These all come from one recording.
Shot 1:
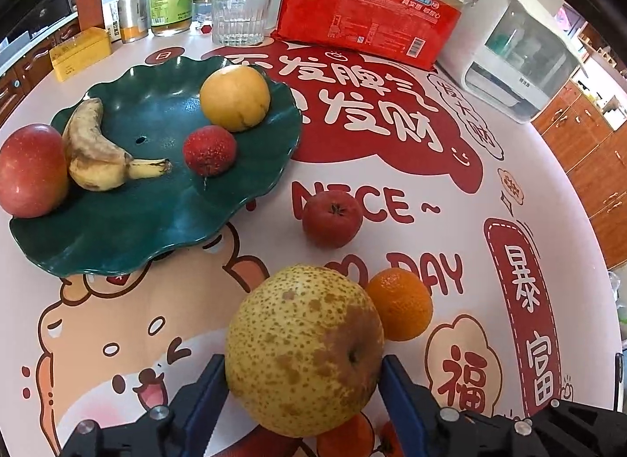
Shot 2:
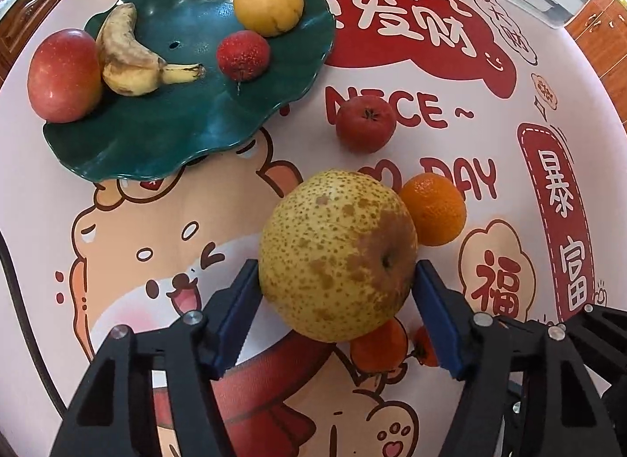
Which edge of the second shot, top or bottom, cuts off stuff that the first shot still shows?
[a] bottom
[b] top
b
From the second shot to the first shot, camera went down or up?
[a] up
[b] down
a
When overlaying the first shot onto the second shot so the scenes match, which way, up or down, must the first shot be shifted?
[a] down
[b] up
b
